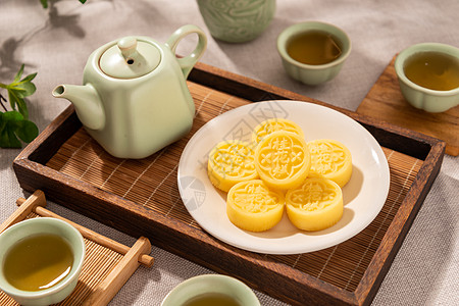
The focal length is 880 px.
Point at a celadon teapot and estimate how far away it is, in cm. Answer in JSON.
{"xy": [136, 94], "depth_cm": 76.6}
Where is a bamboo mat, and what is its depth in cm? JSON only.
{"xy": [169, 204], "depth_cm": 78.2}
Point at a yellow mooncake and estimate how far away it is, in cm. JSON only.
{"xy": [283, 159], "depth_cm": 74.0}
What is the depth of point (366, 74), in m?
0.963
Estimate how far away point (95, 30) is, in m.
1.043
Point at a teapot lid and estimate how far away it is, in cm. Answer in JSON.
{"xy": [130, 58], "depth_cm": 77.3}
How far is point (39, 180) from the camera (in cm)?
79.7
